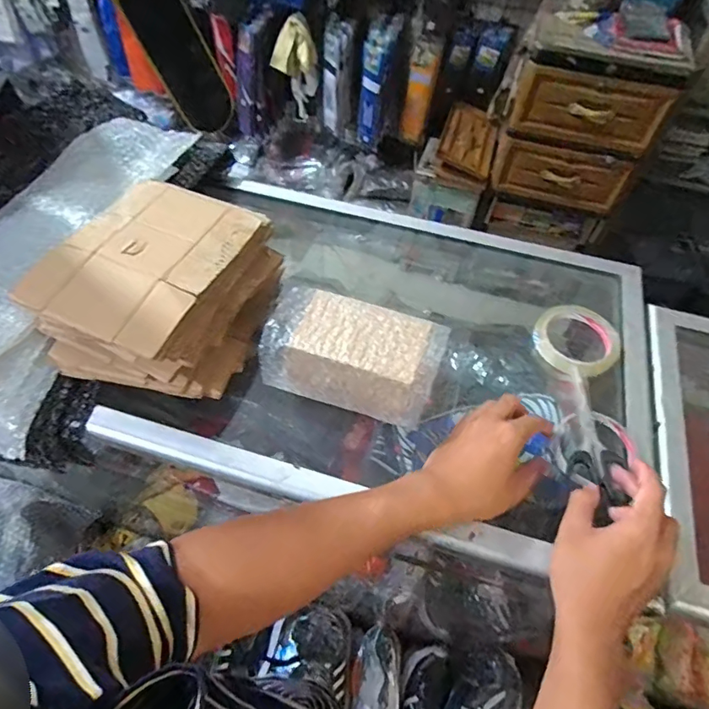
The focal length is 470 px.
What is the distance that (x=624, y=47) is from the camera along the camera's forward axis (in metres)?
1.279

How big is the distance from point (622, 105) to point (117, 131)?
1.323m

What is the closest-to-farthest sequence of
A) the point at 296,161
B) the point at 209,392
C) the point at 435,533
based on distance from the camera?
the point at 435,533 < the point at 209,392 < the point at 296,161

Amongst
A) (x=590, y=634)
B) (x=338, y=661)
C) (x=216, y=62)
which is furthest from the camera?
(x=216, y=62)

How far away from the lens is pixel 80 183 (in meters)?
0.619

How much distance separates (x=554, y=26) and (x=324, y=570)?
1.573 m

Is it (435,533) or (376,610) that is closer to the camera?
(435,533)

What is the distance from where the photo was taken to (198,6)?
164.5cm

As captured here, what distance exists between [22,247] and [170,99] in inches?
71.00

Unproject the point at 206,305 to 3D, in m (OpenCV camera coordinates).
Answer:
(-0.147, -0.048, 0.467)

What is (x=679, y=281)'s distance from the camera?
1.641m

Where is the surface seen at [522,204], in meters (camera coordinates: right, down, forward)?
(0.610, -0.543, 1.707)

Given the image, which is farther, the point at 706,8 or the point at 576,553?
the point at 706,8

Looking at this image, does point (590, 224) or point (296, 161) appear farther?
point (296, 161)

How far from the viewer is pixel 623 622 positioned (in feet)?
1.225

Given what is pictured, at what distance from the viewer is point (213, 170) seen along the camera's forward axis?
710mm

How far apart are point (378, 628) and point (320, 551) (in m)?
0.815

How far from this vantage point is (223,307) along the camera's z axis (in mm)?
492

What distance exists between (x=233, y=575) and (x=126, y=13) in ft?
6.775

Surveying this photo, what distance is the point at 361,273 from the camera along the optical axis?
2540 mm

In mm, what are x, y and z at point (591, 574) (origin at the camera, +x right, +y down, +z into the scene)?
(194, 180, 387)

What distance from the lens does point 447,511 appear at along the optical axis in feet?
1.331

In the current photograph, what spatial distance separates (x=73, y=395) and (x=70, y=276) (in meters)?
0.135
